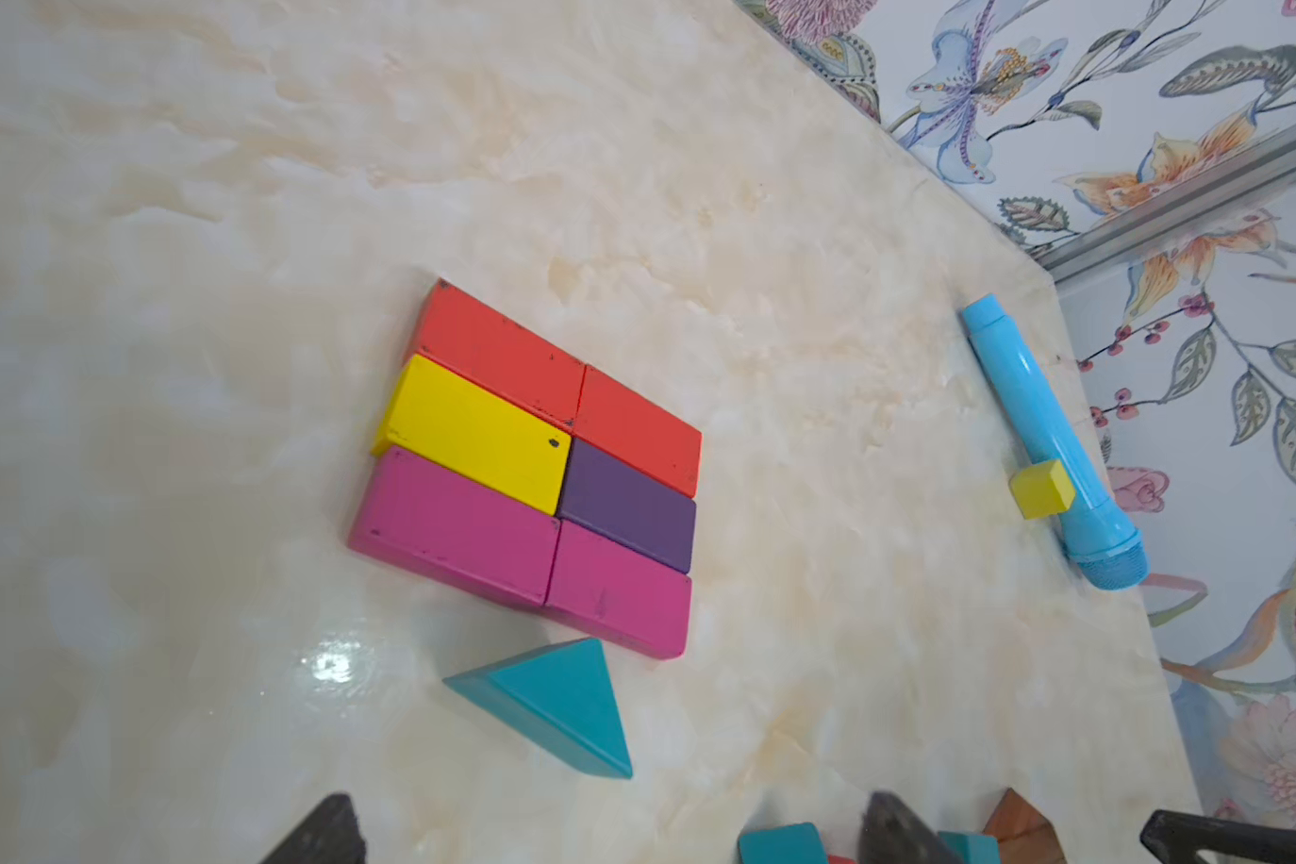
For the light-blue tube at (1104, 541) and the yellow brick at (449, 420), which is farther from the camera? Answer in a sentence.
Of the light-blue tube at (1104, 541) and the yellow brick at (449, 420), the more remote from the camera is the light-blue tube.
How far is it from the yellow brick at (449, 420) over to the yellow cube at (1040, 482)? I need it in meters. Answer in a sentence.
The vector from the yellow brick at (449, 420) to the yellow cube at (1040, 482) has a length of 0.45 meters.
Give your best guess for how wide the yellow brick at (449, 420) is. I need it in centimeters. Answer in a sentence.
The real width of the yellow brick at (449, 420) is roughly 3 centimeters.
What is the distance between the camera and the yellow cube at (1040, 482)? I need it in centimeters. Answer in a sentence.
The z-distance from the camera to the yellow cube at (1040, 482) is 47 centimeters.
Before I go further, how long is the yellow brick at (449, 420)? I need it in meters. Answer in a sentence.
Lengthwise, the yellow brick at (449, 420) comes in at around 0.06 meters.
